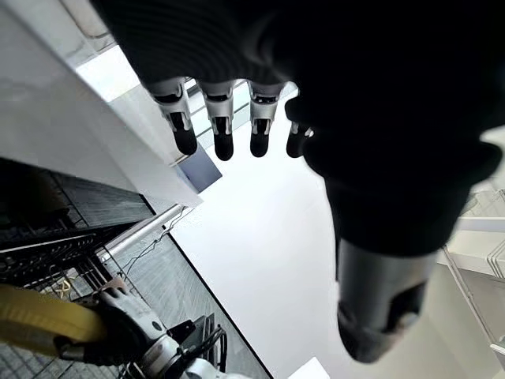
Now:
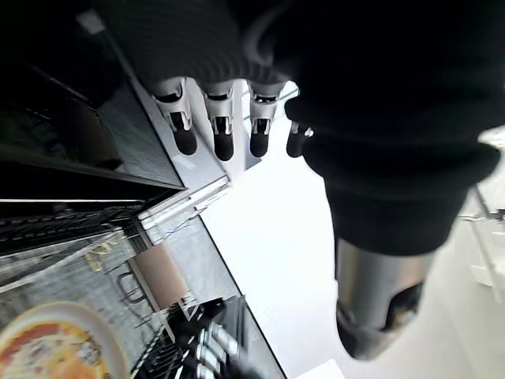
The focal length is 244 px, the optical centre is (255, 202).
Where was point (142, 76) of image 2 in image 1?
on the gripper
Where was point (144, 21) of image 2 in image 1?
on the gripper
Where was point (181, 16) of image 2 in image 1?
on the gripper
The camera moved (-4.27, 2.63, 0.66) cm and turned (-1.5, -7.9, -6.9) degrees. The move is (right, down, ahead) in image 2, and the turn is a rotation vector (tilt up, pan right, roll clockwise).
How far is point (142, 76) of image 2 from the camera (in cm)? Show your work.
Match in image 1: it moves with the camera, so can't triangulate
Estimated depth ~ 10.1 cm
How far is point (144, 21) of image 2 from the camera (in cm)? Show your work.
Match in image 1: it moves with the camera, so can't triangulate
Estimated depth ~ 7.5 cm
